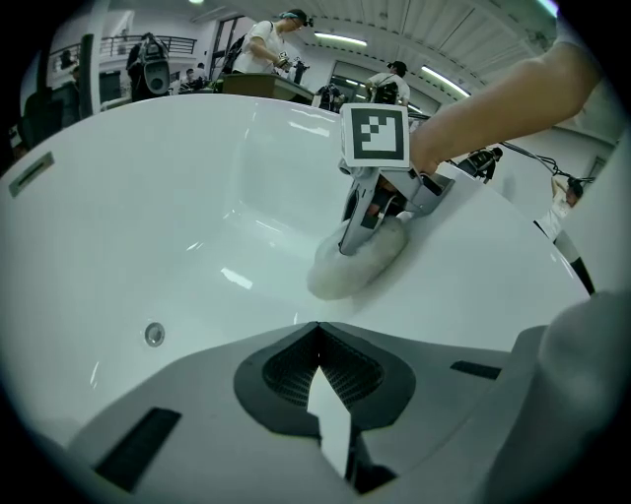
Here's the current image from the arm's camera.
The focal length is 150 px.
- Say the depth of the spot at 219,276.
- The spot at 219,276 sits 40.7 cm from the camera.
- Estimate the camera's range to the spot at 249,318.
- From where the picture was taken, the spot at 249,318 is about 35.7 cm away.
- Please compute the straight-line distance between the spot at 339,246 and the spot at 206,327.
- The distance of the spot at 339,246 from the spot at 206,327 is about 38.5 cm.
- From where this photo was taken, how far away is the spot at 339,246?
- The spot at 339,246 appears at a camera distance of 21.6 cm.
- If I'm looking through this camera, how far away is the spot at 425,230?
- The photo places the spot at 425,230 at a depth of 18.5 cm.
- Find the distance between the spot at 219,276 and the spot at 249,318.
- The direct distance between the spot at 219,276 and the spot at 249,318 works out to 16.7 cm.
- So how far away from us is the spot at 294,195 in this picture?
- From the look of it, the spot at 294,195 is 57.4 cm from the camera.
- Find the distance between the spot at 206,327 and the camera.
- Along the camera's viewing axis, the spot at 206,327 is 30.6 cm out.
